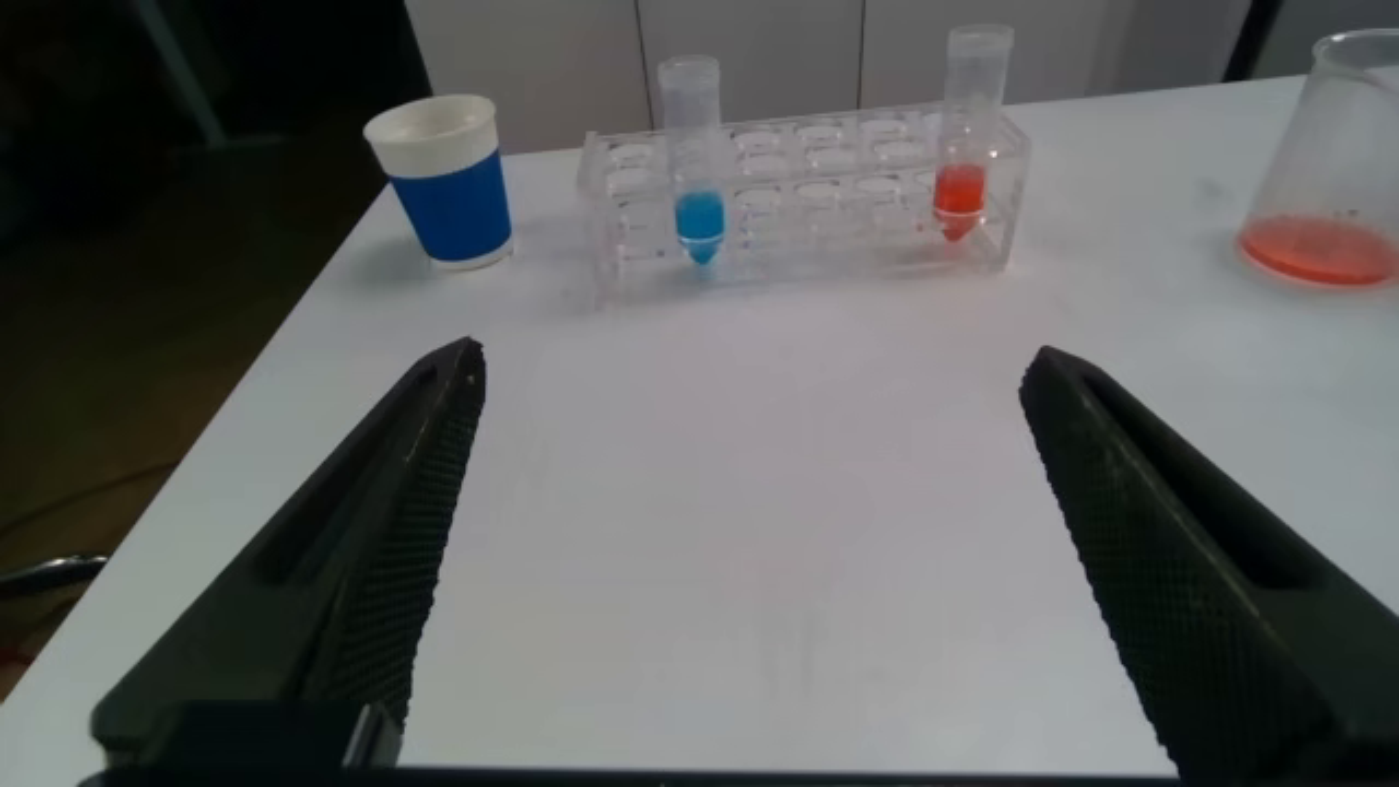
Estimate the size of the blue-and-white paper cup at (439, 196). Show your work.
Real size ≈ 10.6 cm
Endpoints: (425, 98), (449, 265)
Size in pixels = sqrt((449 - 425)^2 + (265 - 98)^2) = 169 px
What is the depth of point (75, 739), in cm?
24.1
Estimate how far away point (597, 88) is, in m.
1.275
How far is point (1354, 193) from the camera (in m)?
0.335
